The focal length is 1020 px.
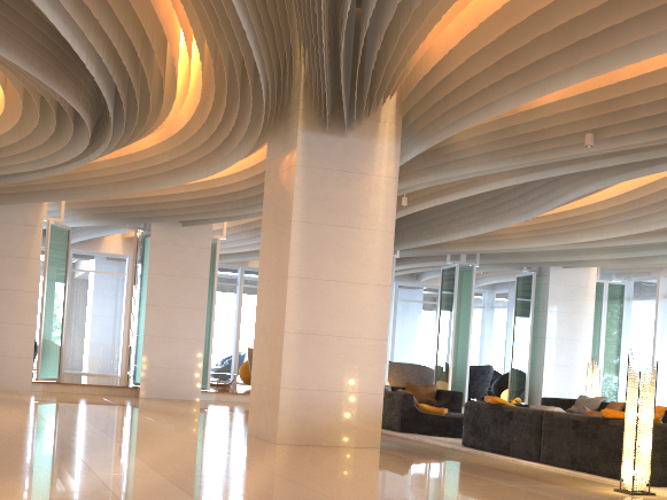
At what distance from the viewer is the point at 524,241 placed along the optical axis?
2020 centimetres

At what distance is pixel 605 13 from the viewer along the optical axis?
8.13 meters

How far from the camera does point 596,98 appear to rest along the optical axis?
10.8 meters

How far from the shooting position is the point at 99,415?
13889 millimetres

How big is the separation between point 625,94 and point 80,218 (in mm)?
13735

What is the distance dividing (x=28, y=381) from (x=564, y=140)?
40.4ft

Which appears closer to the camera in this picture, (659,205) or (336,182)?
(336,182)

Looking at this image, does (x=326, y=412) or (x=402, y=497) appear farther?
(x=326, y=412)

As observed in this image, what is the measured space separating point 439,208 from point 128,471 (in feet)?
39.3

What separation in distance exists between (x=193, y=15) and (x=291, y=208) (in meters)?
2.66

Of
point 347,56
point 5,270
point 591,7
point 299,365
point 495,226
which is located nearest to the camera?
point 591,7

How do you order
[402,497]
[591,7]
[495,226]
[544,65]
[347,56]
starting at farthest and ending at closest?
1. [495,226]
2. [347,56]
3. [544,65]
4. [591,7]
5. [402,497]

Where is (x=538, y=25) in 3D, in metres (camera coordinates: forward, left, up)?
(8.65, -1.69, 1.84)

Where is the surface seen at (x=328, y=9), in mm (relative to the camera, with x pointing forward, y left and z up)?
(8425, 39, 1922)

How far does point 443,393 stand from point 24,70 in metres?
11.2

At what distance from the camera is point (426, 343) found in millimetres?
30772

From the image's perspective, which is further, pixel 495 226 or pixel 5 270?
pixel 5 270

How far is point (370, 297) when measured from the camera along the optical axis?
1167 cm

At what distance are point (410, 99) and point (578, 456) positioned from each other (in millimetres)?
4331

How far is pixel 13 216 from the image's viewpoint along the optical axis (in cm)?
1991

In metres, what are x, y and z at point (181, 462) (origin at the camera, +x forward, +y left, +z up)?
(8.57, 1.30, -1.82)

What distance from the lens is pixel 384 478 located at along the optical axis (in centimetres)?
841

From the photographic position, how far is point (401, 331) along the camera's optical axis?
30521mm
